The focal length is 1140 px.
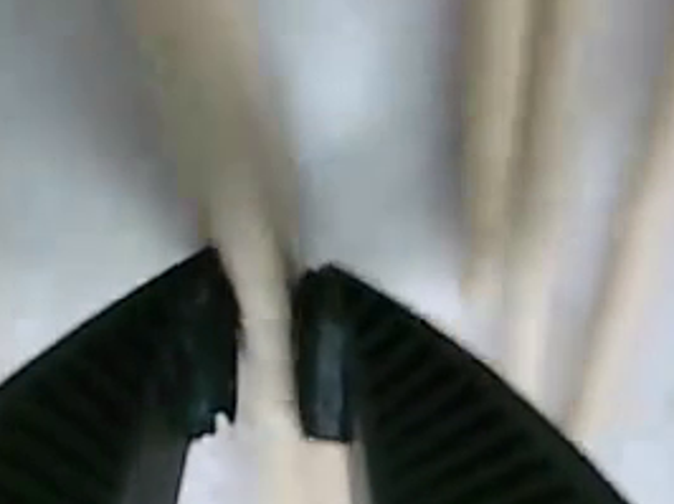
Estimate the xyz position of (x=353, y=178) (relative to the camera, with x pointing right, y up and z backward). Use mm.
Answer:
(2, 8, -128)

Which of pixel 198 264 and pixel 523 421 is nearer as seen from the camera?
pixel 523 421

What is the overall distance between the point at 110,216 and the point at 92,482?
40 millimetres

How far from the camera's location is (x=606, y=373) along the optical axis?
0.140 metres

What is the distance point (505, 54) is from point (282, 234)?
0.033 metres

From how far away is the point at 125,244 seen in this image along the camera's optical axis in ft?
0.434

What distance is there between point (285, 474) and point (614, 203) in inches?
2.09

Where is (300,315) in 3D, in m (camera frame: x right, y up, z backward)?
(-0.004, -0.007, -0.130)

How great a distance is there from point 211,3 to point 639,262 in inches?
2.22

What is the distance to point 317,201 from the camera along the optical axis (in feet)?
0.426

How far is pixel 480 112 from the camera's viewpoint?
0.122m

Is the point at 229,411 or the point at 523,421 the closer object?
the point at 523,421

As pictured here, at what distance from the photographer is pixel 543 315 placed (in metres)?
0.138

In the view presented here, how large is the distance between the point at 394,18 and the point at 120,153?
0.111ft

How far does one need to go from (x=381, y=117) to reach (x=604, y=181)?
26 mm

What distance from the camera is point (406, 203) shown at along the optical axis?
13.0cm

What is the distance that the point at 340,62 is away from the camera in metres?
0.121

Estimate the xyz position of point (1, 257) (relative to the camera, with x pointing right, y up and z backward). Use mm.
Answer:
(-39, -1, -133)

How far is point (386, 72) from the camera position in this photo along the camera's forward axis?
12.1 centimetres

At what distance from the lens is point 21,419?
0.340ft
